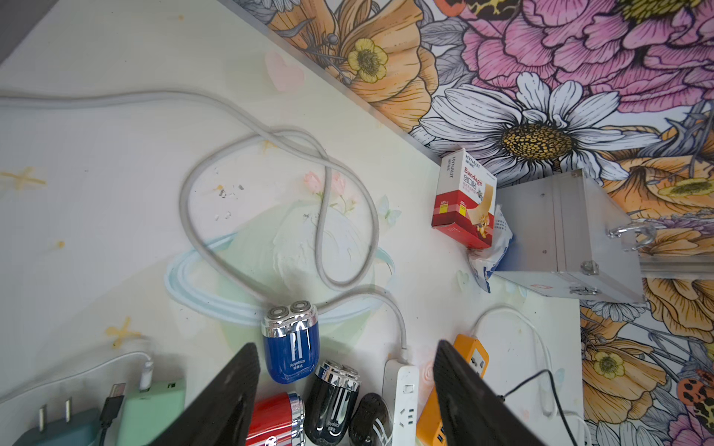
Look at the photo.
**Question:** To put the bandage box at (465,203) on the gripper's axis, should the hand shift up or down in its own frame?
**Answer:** down

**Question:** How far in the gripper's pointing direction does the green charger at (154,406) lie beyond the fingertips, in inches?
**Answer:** 1.9

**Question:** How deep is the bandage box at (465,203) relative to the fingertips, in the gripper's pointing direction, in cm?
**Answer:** 31.6

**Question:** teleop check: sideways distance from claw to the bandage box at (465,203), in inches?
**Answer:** right by 7.5

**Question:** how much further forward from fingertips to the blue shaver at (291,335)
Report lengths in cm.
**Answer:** 10.5

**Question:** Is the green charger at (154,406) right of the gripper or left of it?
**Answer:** left

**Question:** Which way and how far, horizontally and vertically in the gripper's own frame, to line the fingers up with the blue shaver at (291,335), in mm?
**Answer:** left by 56; down by 118

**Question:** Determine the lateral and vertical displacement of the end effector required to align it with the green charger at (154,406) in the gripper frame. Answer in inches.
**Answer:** left by 6.0; down by 4.9

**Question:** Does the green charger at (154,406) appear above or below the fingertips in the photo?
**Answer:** below

